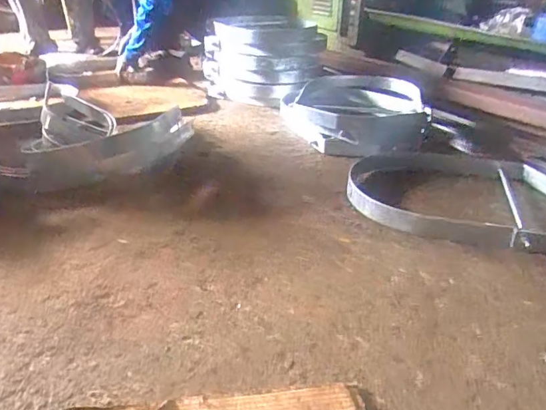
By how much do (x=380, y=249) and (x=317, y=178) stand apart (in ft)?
1.217

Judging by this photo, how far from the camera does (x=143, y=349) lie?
71.0cm

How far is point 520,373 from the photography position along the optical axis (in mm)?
709

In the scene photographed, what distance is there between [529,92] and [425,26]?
0.570m

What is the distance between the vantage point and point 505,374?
0.704 meters

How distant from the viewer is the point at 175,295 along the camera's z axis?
83.2 centimetres

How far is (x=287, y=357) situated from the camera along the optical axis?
0.708 metres

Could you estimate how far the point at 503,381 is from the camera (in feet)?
2.268

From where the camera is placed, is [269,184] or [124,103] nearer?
[269,184]

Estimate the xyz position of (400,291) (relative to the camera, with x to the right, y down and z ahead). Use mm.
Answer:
(236, 160, 878)

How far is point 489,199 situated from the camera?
1.175m

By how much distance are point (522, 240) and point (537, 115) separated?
2.745ft

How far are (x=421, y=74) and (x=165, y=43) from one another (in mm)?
1304

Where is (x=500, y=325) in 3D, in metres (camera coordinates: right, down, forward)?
(0.389, 0.205, 0.815)

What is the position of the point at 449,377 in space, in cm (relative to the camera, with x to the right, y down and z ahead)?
(25.8, 25.2, 69.3)

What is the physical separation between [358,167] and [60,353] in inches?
37.46

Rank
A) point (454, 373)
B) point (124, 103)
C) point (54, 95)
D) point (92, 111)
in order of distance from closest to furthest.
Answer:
point (454, 373) < point (92, 111) < point (54, 95) < point (124, 103)

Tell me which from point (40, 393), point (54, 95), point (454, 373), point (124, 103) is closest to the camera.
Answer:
point (40, 393)

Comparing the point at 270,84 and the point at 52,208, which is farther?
the point at 270,84

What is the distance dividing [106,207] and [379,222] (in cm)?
66.0

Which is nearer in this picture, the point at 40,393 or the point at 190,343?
the point at 40,393

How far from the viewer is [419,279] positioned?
2.968 ft

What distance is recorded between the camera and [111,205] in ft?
3.779
